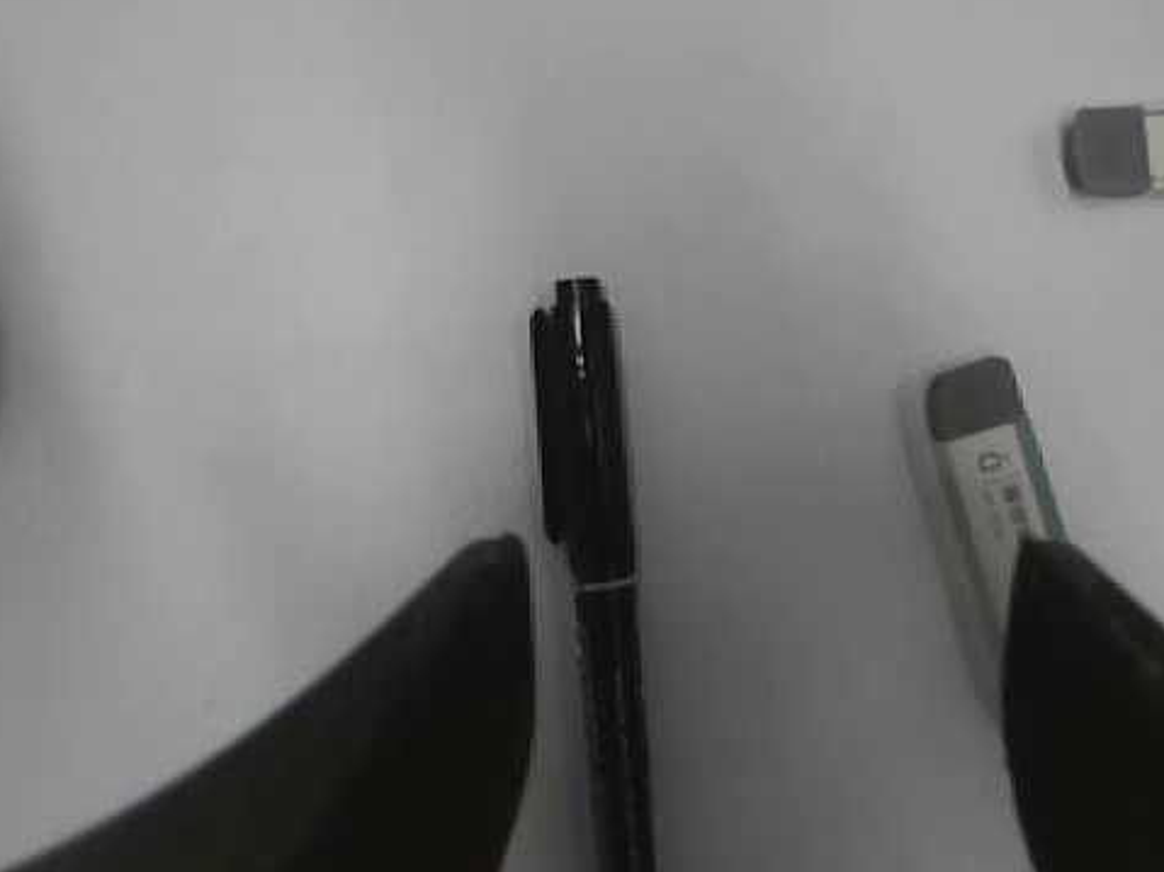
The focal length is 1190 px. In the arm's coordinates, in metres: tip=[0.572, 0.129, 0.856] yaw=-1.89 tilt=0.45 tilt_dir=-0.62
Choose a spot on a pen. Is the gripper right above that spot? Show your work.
Pen: at (586, 501)
Spot straight below the gripper: (691, 543)
Gap right in the picture ≈ -0.017 m
Gap up in the picture ≈ 0.008 m
Picture right, in the arm's axes = (cos(yaw), sin(yaw)) = (cos(-1.89), sin(-1.89)) = (-0.314, -0.949)
Picture up, in the arm's axes = (-sin(yaw), cos(yaw)) = (0.949, -0.314)
Move = gap right × picture right + gap up × picture up = -0.017 × (-0.314, -0.949) + 0.008 × (0.949, -0.314) = (0.013, 0.014) m
New position = tip + move = (0.572, 0.129) + (0.013, 0.014) = (0.585, 0.143) m
Length of the move = √(0.013² + 0.014²) = 0.019 m
Lined up (within 0.02 m)? 0.019 < 0.02, so yes
